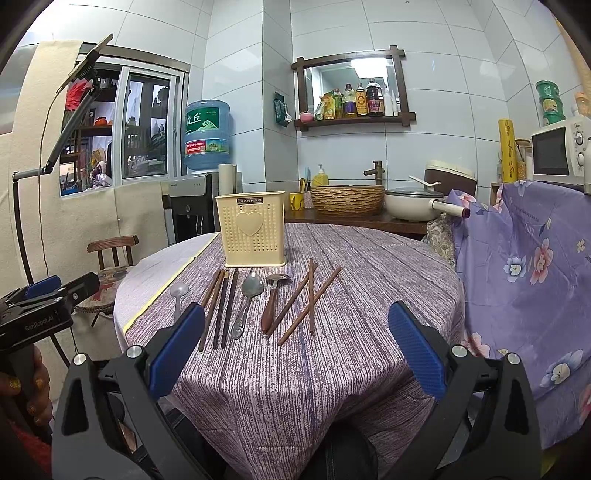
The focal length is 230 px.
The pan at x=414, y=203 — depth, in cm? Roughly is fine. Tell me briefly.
The estimated depth of the pan at x=414, y=203 from the camera is 81 centimeters.

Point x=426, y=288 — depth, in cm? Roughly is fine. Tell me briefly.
The estimated depth of point x=426, y=288 from the camera is 33 centimeters.

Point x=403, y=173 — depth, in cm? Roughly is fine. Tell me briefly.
The estimated depth of point x=403, y=173 from the camera is 120 centimeters.

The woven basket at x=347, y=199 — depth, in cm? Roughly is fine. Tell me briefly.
The estimated depth of the woven basket at x=347, y=199 from the camera is 98 centimeters.

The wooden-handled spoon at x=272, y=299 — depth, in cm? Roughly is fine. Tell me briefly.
The estimated depth of the wooden-handled spoon at x=272, y=299 from the camera is 32 centimeters.

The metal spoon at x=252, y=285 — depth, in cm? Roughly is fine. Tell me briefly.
The estimated depth of the metal spoon at x=252, y=285 from the camera is 36 centimeters.

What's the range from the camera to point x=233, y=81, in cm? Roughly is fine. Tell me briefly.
The camera is separated from point x=233, y=81 by 109 centimeters.

